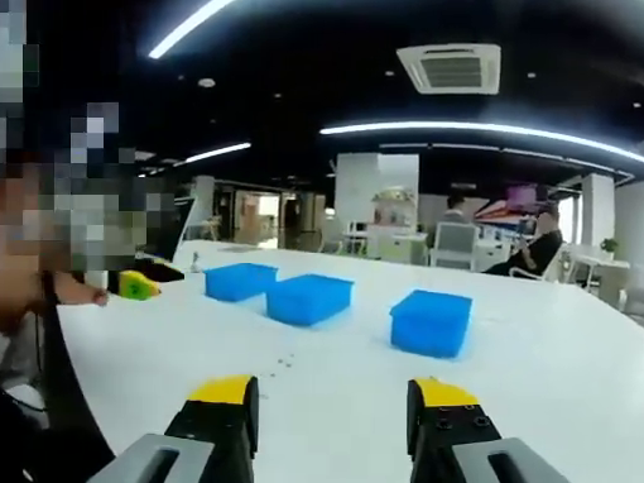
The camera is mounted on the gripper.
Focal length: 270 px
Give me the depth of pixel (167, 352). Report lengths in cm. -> ~31.0 centimetres
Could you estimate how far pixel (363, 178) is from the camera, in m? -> ~4.520 metres
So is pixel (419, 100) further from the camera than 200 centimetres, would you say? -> yes
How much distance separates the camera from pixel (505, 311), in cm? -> ~51.2 centimetres
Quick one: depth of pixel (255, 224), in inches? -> ~187.3 inches
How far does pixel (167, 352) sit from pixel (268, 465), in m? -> ~0.240 metres
